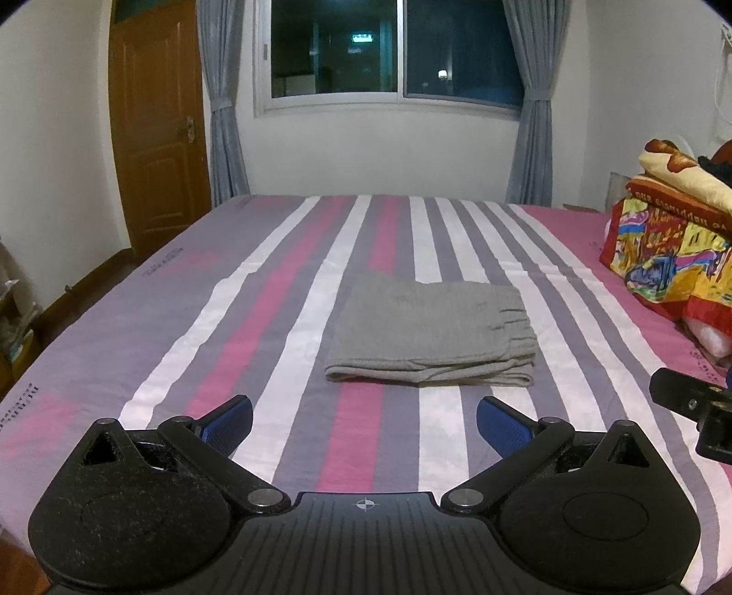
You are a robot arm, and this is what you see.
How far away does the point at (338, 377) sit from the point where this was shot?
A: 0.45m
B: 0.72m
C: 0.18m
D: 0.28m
A: 0.45m
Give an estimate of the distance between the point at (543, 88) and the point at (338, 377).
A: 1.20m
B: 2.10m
B: 2.10m
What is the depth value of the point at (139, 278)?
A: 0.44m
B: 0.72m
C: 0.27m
B: 0.72m
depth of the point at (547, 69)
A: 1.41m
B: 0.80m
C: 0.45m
A: 1.41m
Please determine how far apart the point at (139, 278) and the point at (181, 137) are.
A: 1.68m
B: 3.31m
A: 1.68m
